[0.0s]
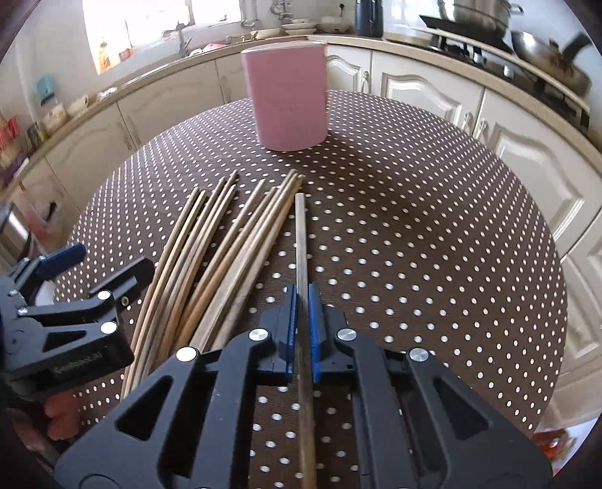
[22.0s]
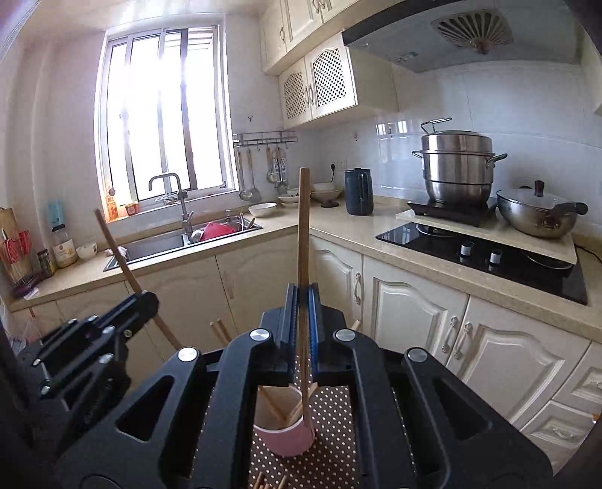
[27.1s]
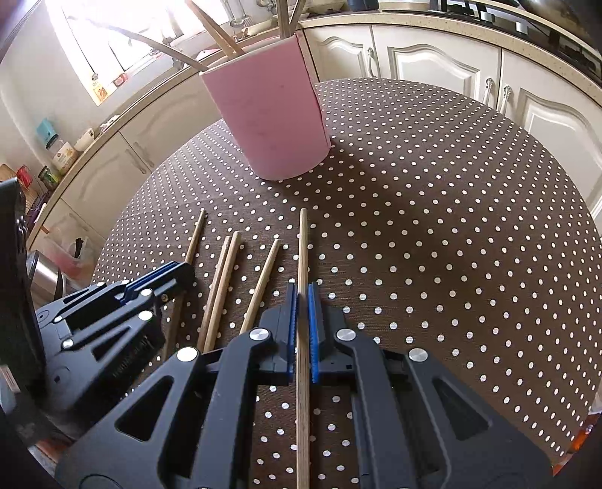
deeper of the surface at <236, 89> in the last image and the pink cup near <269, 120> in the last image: The pink cup near <269, 120> in the last image.
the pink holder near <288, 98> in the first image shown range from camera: 18.9 cm.
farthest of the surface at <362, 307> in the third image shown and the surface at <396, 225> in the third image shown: The surface at <396, 225> in the third image shown.
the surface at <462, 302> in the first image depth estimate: 11.7 cm.
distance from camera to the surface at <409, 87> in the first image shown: 55.7 cm.
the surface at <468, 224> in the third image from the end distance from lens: 15.7 cm.
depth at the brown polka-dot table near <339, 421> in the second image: 28.4 cm.
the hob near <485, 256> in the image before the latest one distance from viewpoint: 52.9 cm.
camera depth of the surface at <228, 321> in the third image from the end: 11.9 cm.
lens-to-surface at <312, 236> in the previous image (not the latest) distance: 107.9 cm.
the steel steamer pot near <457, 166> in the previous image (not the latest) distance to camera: 59.5 cm.
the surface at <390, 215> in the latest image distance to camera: 14.7 cm.
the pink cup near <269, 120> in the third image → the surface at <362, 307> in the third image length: 13.7 cm.
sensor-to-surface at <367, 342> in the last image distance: 7.4 cm.
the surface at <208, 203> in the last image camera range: 21.1 cm.
